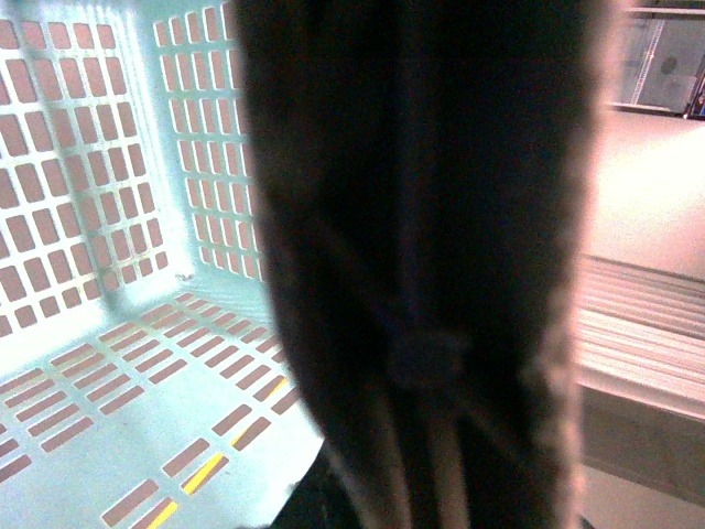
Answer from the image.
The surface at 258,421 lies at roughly 23.7 centimeters from the camera.
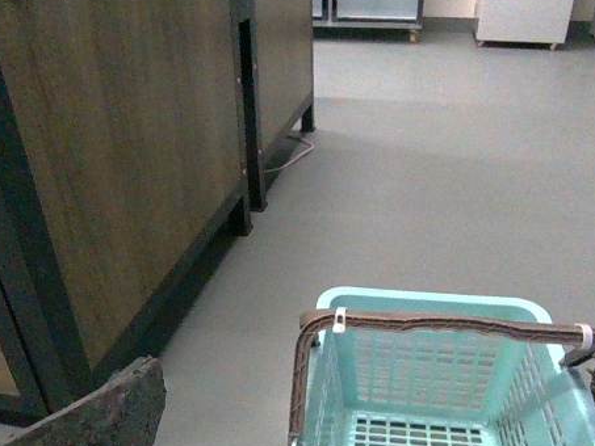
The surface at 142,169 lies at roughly 75.6 centimeters from the camera.
